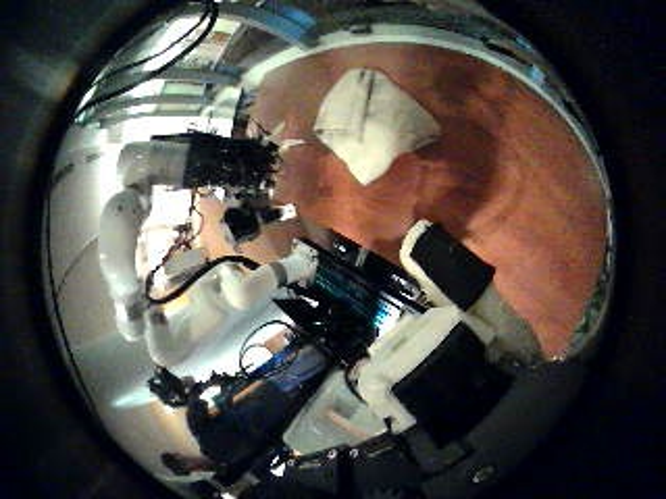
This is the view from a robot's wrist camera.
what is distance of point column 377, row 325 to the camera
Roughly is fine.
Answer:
The depth is 49 cm.
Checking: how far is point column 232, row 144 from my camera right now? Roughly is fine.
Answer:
Approximately 19 cm.
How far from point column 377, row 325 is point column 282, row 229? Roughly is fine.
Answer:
~156 cm
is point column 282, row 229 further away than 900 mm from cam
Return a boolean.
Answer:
true
